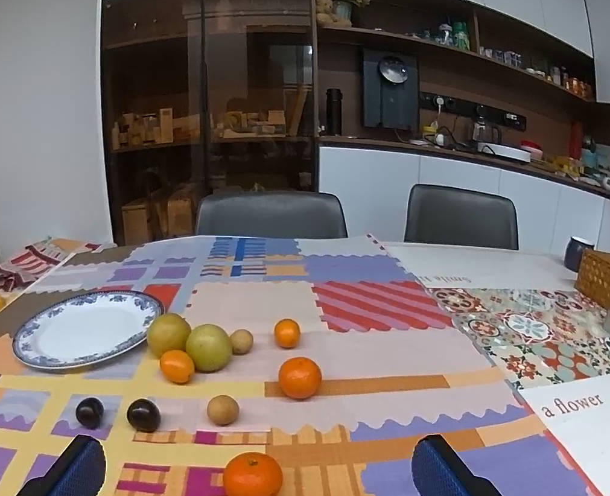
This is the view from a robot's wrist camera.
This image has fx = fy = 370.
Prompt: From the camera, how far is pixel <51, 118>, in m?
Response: Approx. 1.500 m.

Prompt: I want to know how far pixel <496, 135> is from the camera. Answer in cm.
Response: Approx. 165.2 cm.

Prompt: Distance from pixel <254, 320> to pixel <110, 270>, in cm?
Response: Approx. 37.4 cm.

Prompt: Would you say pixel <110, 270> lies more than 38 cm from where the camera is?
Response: Yes.

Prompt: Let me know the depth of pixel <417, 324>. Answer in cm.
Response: Approx. 48.7 cm.

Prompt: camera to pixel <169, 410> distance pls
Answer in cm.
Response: Approx. 29.7 cm.

